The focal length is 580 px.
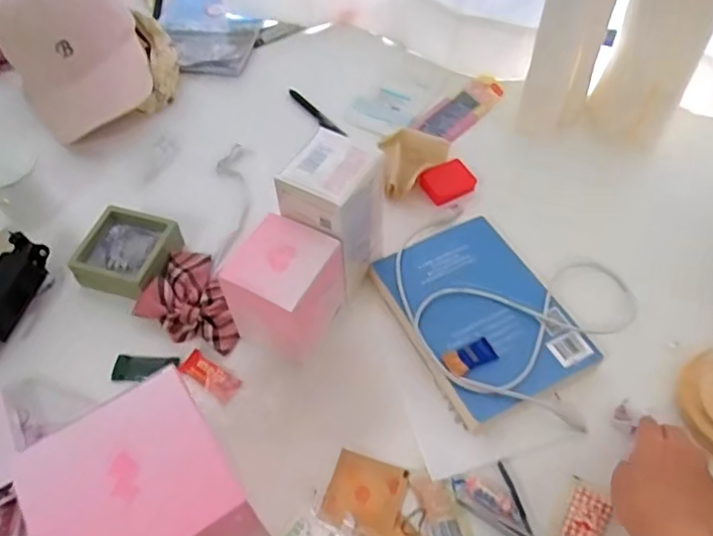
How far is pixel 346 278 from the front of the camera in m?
0.603

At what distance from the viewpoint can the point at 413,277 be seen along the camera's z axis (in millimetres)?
625

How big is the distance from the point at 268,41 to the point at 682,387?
755 mm

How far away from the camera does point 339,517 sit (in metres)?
0.507

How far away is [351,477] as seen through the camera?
52.9cm

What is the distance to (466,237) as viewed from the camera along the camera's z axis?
0.664 metres

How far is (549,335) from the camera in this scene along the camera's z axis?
579 mm

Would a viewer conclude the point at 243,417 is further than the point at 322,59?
No

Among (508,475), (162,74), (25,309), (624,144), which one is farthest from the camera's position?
(162,74)

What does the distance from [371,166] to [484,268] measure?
182 millimetres

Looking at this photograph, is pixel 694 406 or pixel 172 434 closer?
pixel 172 434

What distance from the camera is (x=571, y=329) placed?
1.917 ft

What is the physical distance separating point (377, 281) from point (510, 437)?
21.0 centimetres

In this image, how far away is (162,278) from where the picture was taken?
0.639m

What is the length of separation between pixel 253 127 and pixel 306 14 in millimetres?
257

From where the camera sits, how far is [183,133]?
2.592 ft

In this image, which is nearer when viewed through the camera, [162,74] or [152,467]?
[152,467]

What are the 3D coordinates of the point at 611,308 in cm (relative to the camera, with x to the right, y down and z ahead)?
(26.7, 4.3, 60.8)

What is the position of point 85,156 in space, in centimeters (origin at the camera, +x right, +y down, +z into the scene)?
(-35.1, -14.4, 75.1)

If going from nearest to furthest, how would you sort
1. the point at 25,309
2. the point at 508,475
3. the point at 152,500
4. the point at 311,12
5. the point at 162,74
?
the point at 152,500 < the point at 508,475 < the point at 25,309 < the point at 162,74 < the point at 311,12

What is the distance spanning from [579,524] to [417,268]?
0.286 meters

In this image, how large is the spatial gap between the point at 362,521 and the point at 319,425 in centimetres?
9.8

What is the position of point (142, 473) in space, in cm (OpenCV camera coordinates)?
(-13.7, 13.2, 37.3)
